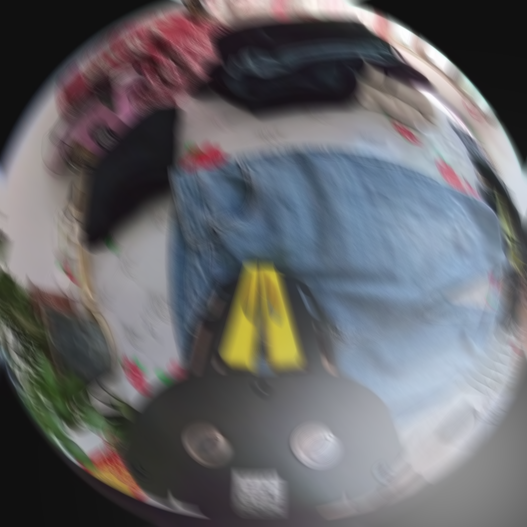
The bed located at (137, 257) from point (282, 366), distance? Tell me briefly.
28.1 cm
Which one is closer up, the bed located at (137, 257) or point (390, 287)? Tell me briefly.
Point (390, 287) sits closer.
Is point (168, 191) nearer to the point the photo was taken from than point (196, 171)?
no
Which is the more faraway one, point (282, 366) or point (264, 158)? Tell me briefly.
I think point (264, 158).
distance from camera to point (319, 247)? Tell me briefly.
Looks like 16.5 cm.
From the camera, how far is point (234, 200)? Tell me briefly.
It's roughly 17.6 cm from the lens.
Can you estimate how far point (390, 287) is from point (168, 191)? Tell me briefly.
About 34.3 cm apart.
